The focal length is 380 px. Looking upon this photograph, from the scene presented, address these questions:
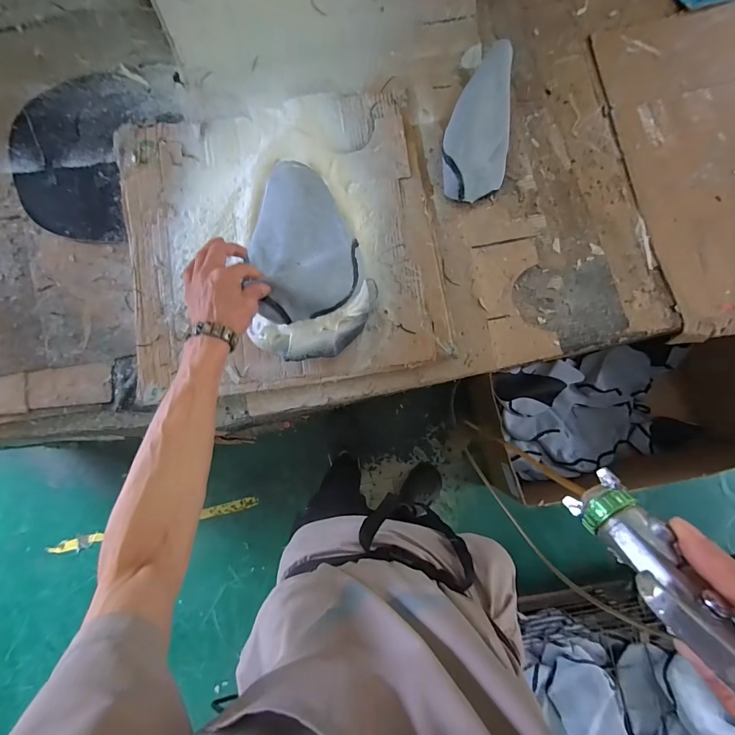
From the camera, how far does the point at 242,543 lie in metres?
1.385

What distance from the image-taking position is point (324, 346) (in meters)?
0.628

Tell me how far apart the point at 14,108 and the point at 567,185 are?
3.734ft

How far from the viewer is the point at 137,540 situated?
0.323m

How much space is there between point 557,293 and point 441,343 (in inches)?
10.80

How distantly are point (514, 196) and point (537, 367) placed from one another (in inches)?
28.46

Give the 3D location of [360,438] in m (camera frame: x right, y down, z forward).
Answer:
(-0.027, 0.263, 1.392)

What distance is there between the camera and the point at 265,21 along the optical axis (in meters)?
0.725

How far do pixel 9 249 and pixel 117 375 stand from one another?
1.050ft

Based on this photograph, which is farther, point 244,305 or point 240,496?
point 240,496

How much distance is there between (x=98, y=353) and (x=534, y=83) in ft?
3.496

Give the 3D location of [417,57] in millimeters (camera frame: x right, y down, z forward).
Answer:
(103, -642, 779)

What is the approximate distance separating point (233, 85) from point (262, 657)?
3.191ft

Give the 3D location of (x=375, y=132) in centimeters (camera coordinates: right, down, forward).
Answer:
(1.6, -46.3, 74.0)

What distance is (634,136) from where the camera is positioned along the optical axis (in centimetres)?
81.6

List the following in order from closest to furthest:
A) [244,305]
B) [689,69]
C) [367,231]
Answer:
[244,305]
[367,231]
[689,69]

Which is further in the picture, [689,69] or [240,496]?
[240,496]

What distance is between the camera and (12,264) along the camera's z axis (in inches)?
28.32

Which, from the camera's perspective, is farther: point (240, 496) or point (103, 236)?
point (240, 496)

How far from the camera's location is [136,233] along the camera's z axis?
72.8 centimetres

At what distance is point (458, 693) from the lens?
27.2 cm

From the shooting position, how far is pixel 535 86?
2.682 ft

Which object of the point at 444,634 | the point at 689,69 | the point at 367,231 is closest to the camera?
the point at 444,634
